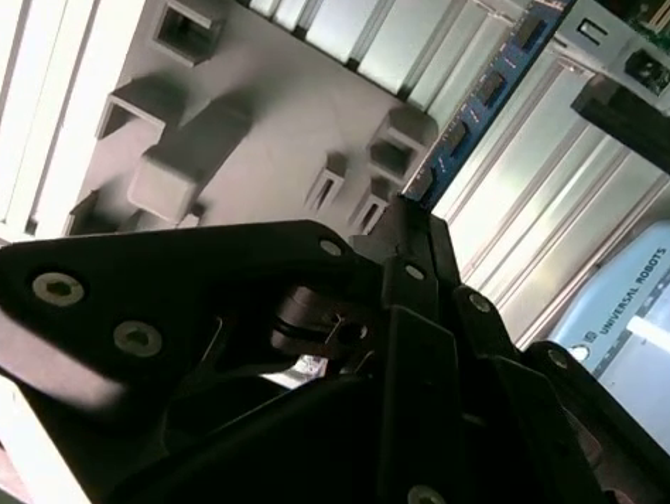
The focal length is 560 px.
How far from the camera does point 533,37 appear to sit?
0.528ft

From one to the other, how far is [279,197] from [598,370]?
0.955 ft

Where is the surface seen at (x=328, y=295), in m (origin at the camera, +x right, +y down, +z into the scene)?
(-0.001, 0.008, 0.108)

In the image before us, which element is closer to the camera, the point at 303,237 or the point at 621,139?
the point at 303,237

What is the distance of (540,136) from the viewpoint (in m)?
0.39

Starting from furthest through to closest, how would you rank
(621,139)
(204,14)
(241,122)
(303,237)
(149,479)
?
(241,122)
(204,14)
(621,139)
(303,237)
(149,479)

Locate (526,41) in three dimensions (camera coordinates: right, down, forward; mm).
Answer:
(56, -61, 162)

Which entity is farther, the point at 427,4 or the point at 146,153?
the point at 427,4

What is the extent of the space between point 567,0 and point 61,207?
404 millimetres

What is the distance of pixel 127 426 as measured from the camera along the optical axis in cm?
7.2

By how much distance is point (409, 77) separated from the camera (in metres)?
0.38

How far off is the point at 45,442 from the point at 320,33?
34.7cm

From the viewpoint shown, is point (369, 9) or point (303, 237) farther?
point (369, 9)

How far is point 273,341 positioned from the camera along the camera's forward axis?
10.9cm

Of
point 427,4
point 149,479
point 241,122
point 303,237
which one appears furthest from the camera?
point 241,122

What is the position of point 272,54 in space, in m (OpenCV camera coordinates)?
(-0.041, -0.129, 0.376)

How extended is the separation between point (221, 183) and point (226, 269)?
335mm

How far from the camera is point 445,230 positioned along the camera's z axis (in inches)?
6.15

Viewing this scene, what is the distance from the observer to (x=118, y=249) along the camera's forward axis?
88 millimetres

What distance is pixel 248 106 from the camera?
0.39 m

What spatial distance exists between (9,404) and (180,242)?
0.03 meters

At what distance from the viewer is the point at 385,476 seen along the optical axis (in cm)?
6.6

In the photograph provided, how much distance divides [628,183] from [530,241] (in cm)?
8.2
